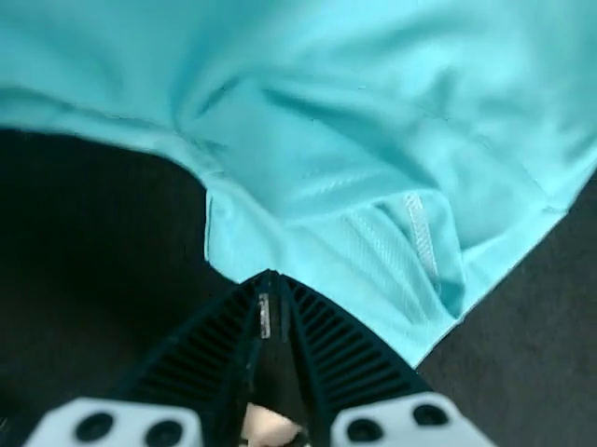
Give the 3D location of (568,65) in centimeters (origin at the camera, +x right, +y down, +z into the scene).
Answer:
(9.3, -5.7, 15.1)

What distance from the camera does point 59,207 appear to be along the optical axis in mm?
182

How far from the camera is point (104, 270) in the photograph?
0.639 ft

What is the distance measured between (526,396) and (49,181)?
9.89 inches

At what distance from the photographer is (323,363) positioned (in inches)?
3.63

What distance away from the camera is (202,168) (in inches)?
6.75

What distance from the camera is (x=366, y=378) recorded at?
0.287 ft

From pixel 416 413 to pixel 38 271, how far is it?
0.615 ft

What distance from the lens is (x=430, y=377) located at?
0.217m

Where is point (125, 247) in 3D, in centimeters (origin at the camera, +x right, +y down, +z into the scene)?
(-8.2, 1.1, 18.9)

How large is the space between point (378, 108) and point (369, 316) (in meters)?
0.097

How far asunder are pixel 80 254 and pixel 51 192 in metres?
0.031

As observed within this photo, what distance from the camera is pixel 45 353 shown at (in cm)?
21.6

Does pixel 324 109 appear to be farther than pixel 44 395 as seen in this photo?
No

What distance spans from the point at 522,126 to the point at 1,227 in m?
0.223

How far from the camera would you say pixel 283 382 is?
0.220 meters

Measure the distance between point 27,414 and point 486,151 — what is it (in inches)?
10.80

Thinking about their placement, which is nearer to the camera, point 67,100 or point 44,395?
point 67,100

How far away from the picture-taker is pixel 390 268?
19.0cm

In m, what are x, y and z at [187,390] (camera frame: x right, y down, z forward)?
(-0.024, 0.033, 0.084)

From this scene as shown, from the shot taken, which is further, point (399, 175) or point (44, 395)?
point (44, 395)
